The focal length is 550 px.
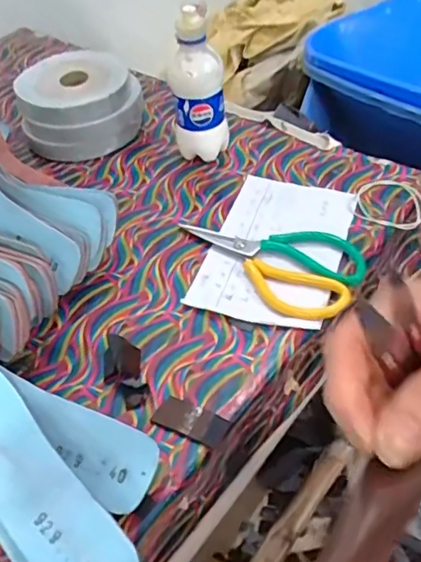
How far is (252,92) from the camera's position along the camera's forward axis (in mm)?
1006

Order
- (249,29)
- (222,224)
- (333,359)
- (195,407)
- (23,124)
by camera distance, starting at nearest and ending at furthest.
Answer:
(333,359), (195,407), (222,224), (23,124), (249,29)

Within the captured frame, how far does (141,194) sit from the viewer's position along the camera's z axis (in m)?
0.620

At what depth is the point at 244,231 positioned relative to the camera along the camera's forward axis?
0.578 metres

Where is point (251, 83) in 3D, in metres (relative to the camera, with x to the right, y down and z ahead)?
(0.077, -0.373, 1.029)

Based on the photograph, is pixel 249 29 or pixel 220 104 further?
pixel 249 29

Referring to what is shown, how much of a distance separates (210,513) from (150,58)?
1.038 meters

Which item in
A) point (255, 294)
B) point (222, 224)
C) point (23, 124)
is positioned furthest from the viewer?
point (23, 124)

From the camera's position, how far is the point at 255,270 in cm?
52.7

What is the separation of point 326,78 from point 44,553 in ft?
2.345

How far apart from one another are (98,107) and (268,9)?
23.90 inches

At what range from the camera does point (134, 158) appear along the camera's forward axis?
26.12 inches

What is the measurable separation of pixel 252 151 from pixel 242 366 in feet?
0.973

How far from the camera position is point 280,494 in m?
1.066

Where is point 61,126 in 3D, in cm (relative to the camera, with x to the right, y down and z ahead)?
(-17.5, -18.1, 64.0)

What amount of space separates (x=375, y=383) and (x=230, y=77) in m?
0.907

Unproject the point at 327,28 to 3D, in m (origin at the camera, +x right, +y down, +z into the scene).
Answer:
(0.203, -0.439, 0.944)

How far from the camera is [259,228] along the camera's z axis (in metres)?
0.580

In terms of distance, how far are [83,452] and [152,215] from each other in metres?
0.291

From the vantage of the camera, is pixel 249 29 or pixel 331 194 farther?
pixel 249 29

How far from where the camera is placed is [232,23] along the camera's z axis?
1123 millimetres

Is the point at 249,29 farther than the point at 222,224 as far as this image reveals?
Yes

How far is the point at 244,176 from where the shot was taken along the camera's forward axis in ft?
2.069
